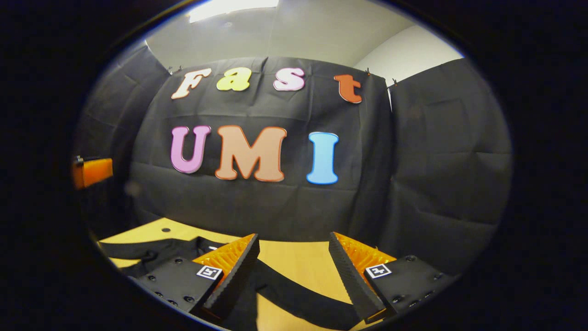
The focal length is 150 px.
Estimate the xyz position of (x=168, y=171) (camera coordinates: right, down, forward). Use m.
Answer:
(-0.719, -0.059, 0.669)

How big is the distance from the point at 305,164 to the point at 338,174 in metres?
0.189

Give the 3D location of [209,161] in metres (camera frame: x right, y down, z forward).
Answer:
(-0.432, -0.115, 0.715)

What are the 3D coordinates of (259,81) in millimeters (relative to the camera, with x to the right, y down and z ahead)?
(-196, -707, 754)

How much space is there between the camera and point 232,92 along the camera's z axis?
725 millimetres

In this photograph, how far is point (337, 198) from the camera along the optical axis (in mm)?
774

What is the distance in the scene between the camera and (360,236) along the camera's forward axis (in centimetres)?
80.7

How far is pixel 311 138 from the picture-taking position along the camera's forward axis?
0.762 metres

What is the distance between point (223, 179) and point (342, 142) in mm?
681

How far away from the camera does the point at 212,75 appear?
0.706 m

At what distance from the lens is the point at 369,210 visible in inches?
31.80

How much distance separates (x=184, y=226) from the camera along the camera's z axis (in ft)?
2.210

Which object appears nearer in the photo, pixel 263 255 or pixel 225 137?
pixel 263 255

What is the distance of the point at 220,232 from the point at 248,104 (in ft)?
2.736

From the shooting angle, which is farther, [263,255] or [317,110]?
[317,110]

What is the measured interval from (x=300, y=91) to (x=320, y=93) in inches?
5.10

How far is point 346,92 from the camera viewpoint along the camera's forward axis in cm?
80.7

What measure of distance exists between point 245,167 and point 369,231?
2.799ft

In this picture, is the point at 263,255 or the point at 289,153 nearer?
the point at 263,255

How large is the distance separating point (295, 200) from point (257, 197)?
0.626 feet

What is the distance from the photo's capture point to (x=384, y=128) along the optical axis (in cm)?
83.0
